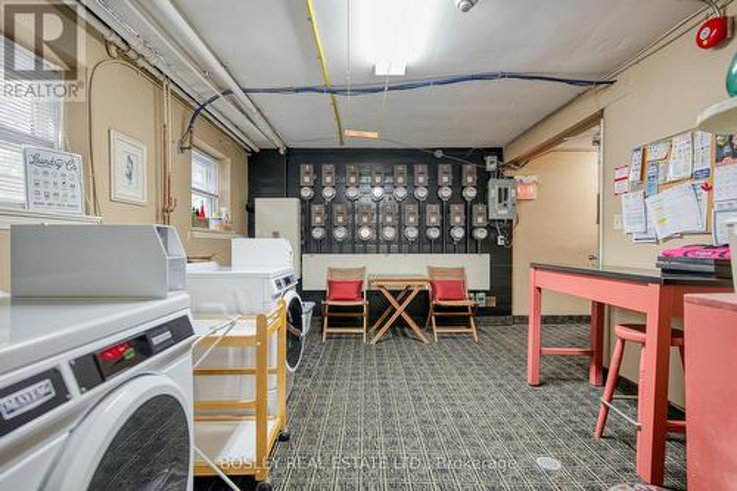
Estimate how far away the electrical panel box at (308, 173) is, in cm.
468.0
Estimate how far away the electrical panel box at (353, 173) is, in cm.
469.9
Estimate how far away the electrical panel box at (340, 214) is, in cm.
471.5
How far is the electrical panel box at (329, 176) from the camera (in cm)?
471.5
